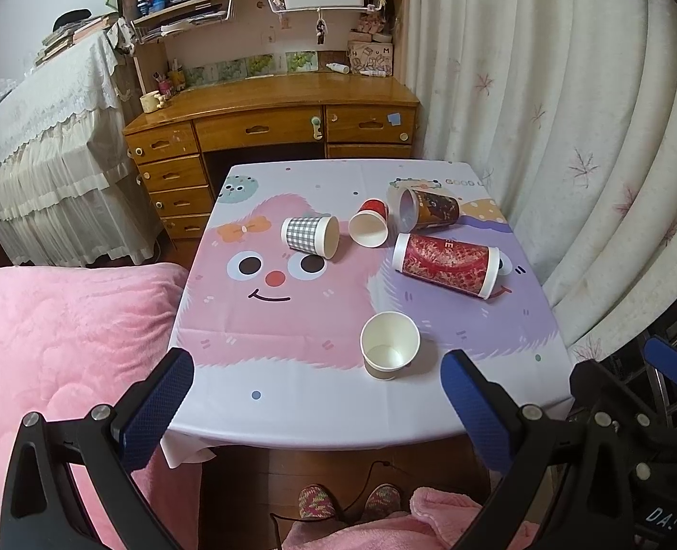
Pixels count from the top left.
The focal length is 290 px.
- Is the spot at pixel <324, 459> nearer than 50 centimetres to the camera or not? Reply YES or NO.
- NO
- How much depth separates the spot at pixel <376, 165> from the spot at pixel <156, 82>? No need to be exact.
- Around 40 centimetres deeper.
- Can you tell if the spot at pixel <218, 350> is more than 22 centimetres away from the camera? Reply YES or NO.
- YES
